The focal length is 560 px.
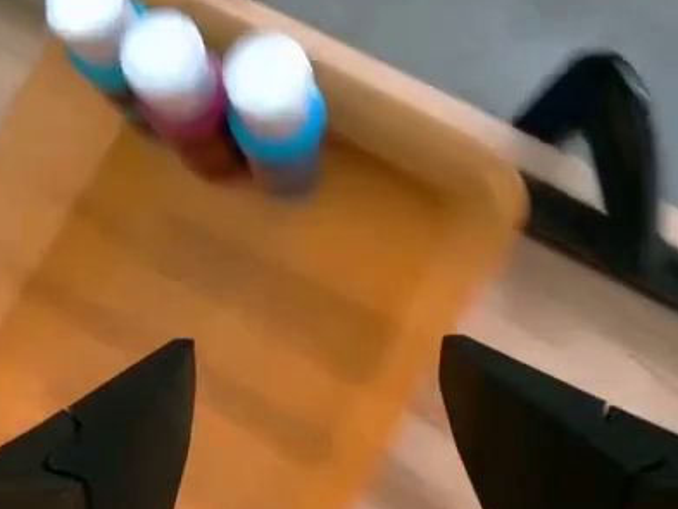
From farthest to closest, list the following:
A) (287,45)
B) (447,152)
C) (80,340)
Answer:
(80,340) → (447,152) → (287,45)

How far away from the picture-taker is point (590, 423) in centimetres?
7.4

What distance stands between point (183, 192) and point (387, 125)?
0.10 m

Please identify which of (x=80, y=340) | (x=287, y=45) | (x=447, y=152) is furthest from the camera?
(x=80, y=340)

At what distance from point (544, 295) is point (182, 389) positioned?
211mm

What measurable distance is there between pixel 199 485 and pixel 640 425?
0.22 meters

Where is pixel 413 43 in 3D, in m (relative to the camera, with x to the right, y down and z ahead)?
(0.140, -0.408, 1.114)

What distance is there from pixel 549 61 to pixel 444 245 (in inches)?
38.48

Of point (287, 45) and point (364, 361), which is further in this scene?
point (364, 361)

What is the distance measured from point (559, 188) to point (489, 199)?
5.8 centimetres

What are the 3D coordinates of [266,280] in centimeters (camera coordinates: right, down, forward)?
(-3.4, 1.2, 26.2)

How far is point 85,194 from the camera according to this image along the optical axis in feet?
0.87

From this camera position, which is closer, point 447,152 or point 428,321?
point 447,152

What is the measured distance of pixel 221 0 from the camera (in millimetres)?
278

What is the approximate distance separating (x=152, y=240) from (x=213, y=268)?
0.107 ft

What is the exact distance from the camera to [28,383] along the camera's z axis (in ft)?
0.82

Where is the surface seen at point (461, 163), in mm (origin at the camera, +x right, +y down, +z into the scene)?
(46, -35, 222)

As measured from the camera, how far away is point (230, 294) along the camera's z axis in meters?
0.26

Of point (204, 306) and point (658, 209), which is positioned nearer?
point (658, 209)

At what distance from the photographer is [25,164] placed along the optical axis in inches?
8.79

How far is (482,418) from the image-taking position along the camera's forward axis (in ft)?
0.30

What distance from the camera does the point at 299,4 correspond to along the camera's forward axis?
3.688 ft

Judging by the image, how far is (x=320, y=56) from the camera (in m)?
0.27
